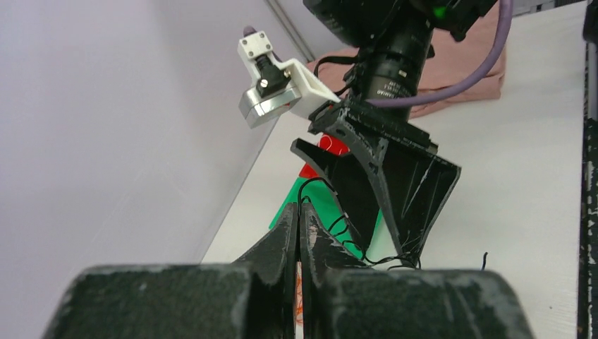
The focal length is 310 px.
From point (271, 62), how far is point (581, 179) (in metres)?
0.46

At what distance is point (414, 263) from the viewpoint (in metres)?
0.22

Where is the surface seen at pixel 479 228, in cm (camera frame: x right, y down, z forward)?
(26.1, 8.5, 44.8)

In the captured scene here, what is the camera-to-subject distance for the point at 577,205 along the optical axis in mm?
399

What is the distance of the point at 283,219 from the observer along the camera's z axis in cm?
11.7

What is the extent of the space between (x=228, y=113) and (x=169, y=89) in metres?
0.17

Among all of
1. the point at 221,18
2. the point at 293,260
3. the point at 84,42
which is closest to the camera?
the point at 293,260

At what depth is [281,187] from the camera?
0.75m

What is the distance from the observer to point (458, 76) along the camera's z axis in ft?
2.06

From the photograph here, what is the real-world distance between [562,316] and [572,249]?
0.08 m

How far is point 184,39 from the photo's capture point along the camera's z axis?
0.74 metres

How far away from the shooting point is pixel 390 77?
24.2 cm

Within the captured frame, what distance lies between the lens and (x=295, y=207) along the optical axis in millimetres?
133

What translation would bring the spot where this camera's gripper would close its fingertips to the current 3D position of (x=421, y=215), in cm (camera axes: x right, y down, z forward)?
(8.7, 1.4, 7.0)

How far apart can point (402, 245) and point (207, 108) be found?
698mm

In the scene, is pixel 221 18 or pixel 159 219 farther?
pixel 221 18

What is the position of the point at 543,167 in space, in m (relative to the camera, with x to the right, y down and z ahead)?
(0.356, -0.005, 0.448)

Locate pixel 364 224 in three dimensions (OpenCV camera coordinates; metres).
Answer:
(0.057, 0.051, 0.288)

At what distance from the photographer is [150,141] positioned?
689 mm

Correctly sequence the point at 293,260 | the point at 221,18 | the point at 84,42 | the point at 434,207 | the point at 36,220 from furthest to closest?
the point at 221,18
the point at 84,42
the point at 36,220
the point at 434,207
the point at 293,260

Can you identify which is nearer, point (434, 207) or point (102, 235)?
point (434, 207)

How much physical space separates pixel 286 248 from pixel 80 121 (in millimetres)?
672

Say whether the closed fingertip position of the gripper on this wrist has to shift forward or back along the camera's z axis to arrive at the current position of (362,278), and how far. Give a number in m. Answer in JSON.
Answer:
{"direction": "back", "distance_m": 0.116}

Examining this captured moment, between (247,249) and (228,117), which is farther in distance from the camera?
(228,117)

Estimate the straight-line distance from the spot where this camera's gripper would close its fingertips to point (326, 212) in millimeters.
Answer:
483

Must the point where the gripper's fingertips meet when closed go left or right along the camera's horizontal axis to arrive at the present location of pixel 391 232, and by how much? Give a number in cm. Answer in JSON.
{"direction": "right", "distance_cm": 6.4}

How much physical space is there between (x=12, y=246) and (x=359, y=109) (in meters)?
0.65
